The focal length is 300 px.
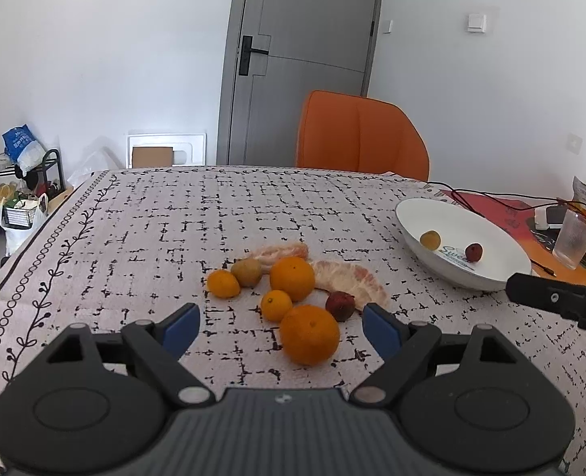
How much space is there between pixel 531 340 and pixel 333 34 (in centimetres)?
179.0

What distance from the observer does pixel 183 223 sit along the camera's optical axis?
1.088 ft

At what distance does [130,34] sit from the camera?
1.16 meters

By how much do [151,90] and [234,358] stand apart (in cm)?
164.9

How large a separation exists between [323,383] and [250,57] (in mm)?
1667

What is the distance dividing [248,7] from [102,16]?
826 millimetres

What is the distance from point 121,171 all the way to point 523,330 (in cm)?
63.1

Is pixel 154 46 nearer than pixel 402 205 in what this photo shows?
No

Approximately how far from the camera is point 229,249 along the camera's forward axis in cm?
29.6

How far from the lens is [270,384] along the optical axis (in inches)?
7.10

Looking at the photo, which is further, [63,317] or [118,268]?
[118,268]

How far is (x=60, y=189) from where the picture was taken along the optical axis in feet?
4.58

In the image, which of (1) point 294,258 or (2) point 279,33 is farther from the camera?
(2) point 279,33

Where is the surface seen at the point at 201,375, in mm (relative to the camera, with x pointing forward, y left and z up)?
(176, 60, -90)

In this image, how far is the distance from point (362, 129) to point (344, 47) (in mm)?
1046

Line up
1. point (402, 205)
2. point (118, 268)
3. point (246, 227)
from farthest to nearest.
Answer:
point (402, 205), point (246, 227), point (118, 268)

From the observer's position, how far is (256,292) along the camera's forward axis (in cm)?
25.8

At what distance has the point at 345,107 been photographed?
820 mm

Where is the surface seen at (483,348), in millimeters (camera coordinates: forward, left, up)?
(81, -64, -37)

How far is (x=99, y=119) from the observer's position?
4.422 ft

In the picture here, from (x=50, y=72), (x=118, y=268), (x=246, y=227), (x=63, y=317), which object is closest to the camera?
(x=63, y=317)

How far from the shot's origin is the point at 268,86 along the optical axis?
5.042 ft

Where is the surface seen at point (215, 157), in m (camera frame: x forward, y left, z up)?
(1.670, 0.448, 0.468)
